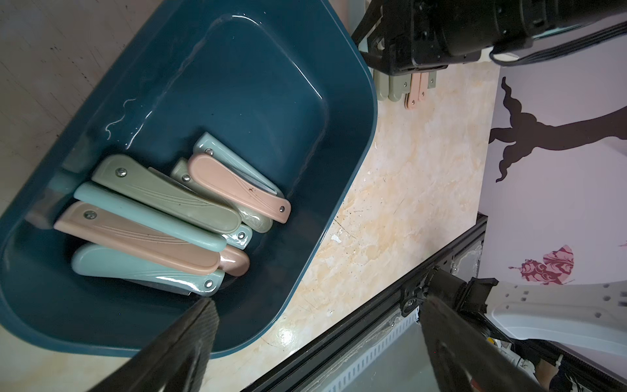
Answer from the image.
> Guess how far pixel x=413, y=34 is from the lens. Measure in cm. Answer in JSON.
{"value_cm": 15.3}
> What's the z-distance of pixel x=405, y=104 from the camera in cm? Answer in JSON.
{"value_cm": 32.2}
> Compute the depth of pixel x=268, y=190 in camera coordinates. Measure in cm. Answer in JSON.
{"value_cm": 21.0}
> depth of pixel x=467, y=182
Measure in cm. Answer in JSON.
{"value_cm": 52.9}
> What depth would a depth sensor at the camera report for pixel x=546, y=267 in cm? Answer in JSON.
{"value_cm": 58.2}
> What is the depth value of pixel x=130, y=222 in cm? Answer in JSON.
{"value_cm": 14.6}
